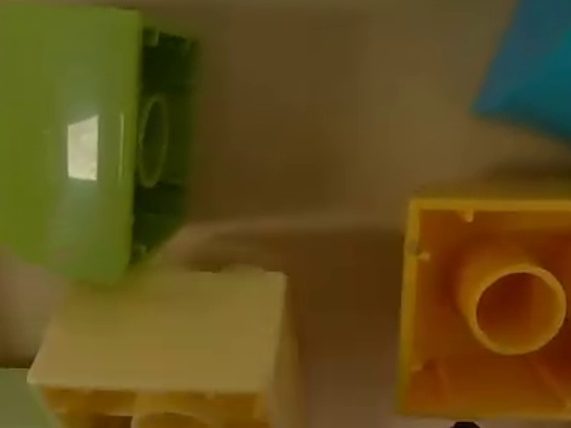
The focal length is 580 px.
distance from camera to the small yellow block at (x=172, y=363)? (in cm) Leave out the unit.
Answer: 8.1
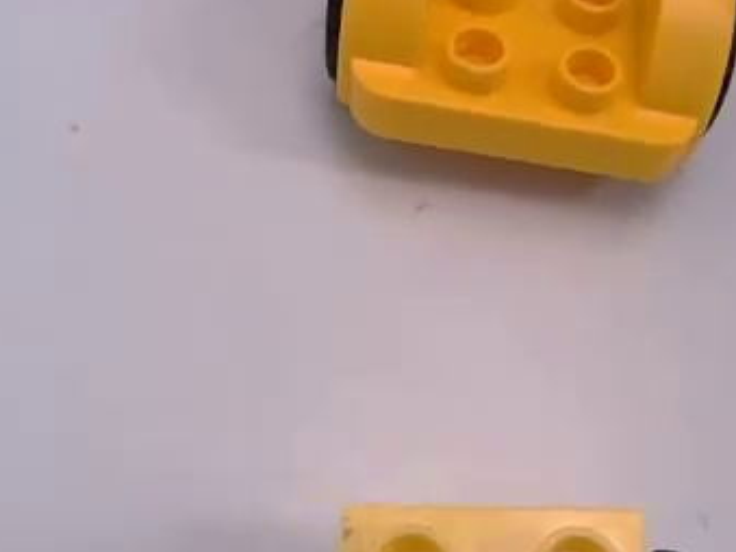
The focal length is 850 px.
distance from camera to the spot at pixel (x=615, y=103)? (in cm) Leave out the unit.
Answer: 12.1
